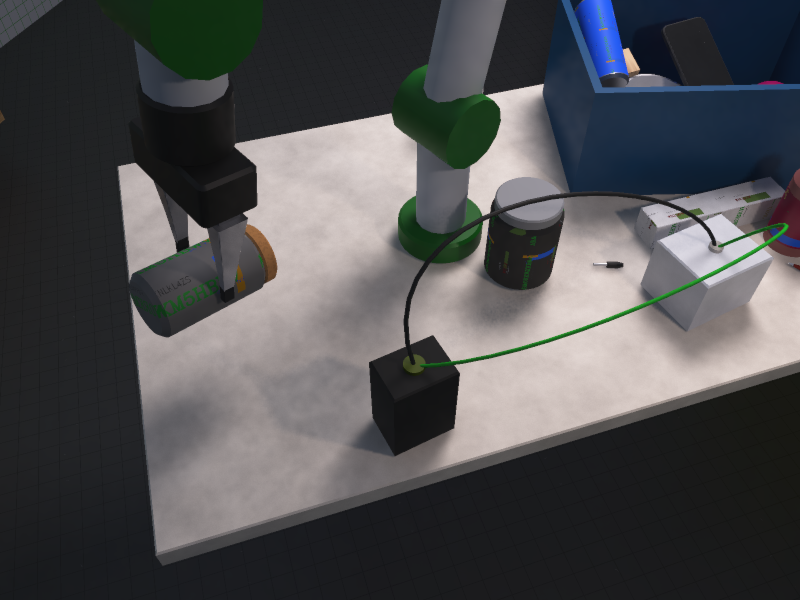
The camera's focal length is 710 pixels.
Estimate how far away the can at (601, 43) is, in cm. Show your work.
True size ≈ 4.4 cm
Opposite edges: (587, 47), (619, 39)
Apparent size = √((619 - 587)² + (47 - 39)²) = 33 px
Depth = focal length · true size / apparent size = 710 · 4.4 / 33 = 94.7 cm
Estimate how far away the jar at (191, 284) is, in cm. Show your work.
True size ≈ 14.4 cm
Opposite edges: (138, 311), (270, 245)
Apparent size = √((270 - 138)² + (311 - 245)²) = 148 px
Depth = focal length · true size / apparent size = 710 · 14.4 / 148 = 69.1 cm
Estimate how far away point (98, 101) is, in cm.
246.8
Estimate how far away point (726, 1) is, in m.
1.059
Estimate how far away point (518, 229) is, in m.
0.822
